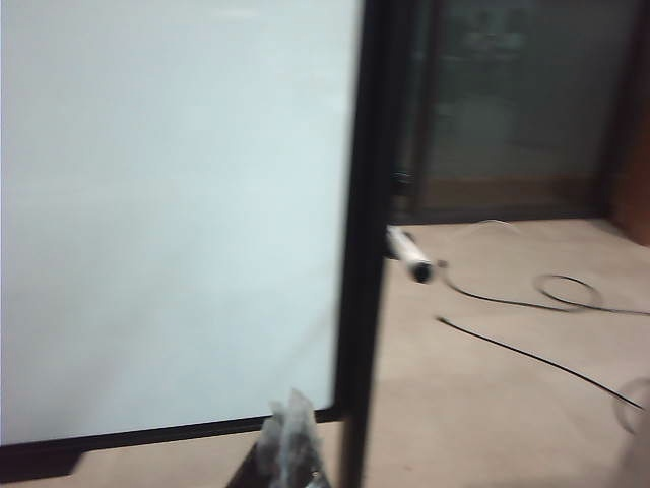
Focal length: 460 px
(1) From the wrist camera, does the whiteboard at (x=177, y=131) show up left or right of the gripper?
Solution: left
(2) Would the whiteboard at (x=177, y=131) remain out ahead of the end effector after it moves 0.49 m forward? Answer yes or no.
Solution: no
